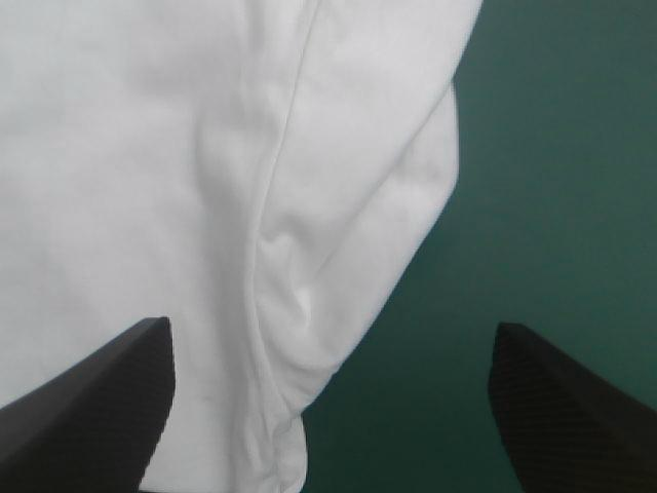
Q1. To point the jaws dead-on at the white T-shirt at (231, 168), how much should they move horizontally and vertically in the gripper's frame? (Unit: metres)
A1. left: 0.039 metres, up: 0.024 metres

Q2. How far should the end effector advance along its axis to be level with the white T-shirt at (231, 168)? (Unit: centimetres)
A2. ~8.7 centimetres

